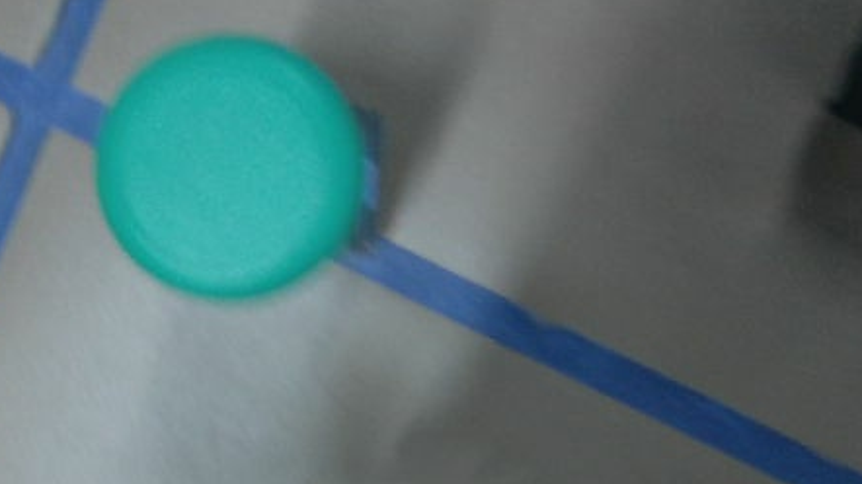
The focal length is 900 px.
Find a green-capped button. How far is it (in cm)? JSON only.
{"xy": [231, 141], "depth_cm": 12.6}
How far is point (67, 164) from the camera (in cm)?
20.5
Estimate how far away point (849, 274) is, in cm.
20.1
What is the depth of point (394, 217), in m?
0.203
